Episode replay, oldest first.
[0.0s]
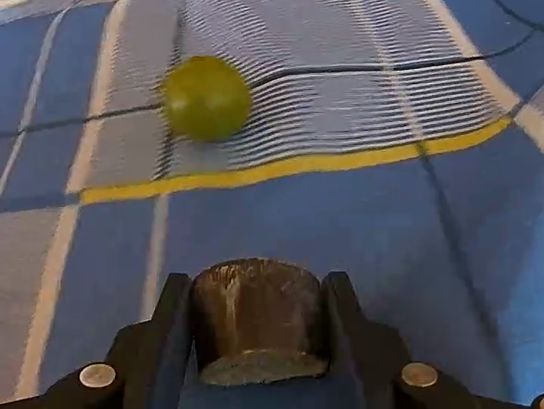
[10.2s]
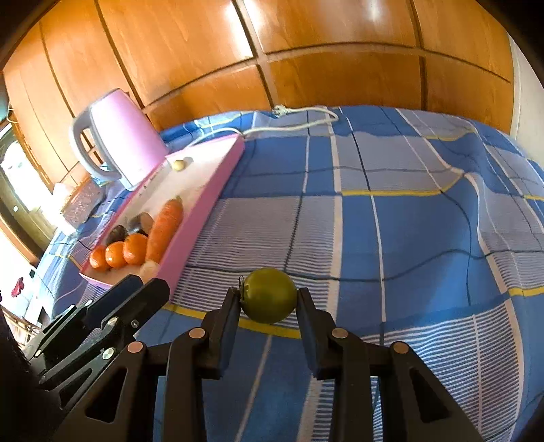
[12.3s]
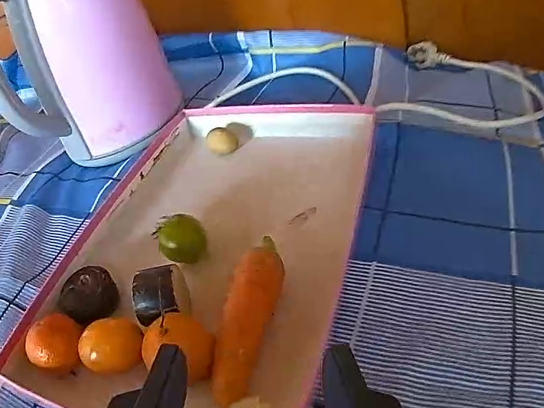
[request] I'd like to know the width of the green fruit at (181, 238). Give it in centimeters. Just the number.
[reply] 3.3
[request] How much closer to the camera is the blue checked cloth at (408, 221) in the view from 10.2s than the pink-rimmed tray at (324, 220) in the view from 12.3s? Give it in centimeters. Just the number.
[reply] 14.0
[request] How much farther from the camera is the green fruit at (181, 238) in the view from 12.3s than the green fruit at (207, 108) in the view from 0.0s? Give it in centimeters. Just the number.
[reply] 13.0
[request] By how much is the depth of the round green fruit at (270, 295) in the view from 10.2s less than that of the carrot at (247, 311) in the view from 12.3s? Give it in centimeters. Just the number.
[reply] 13.0
